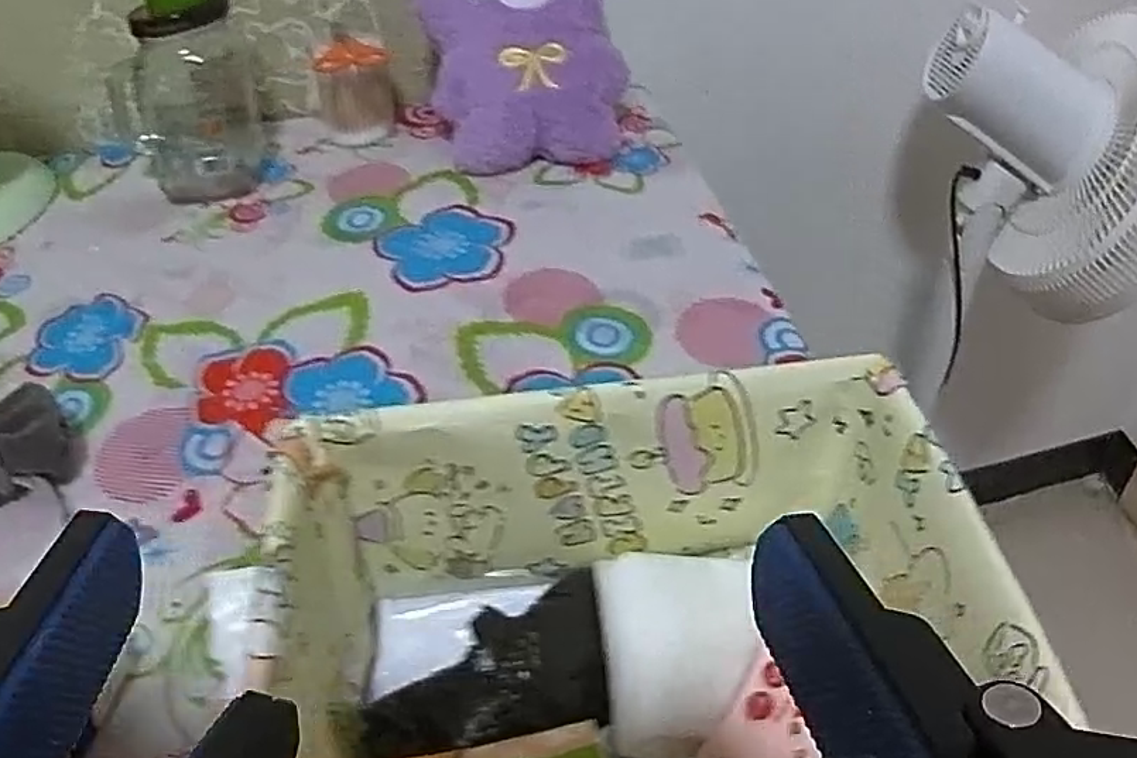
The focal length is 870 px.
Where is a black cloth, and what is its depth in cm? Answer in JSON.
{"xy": [509, 665], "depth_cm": 24.1}
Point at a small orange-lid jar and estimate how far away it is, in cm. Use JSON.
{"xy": [353, 93], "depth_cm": 63.2}
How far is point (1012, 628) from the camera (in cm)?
17.2
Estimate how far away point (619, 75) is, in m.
0.59
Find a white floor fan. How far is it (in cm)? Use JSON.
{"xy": [1088, 171], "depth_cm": 55.4}
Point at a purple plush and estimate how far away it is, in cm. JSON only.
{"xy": [523, 37], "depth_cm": 56.9}
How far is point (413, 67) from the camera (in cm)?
70.9
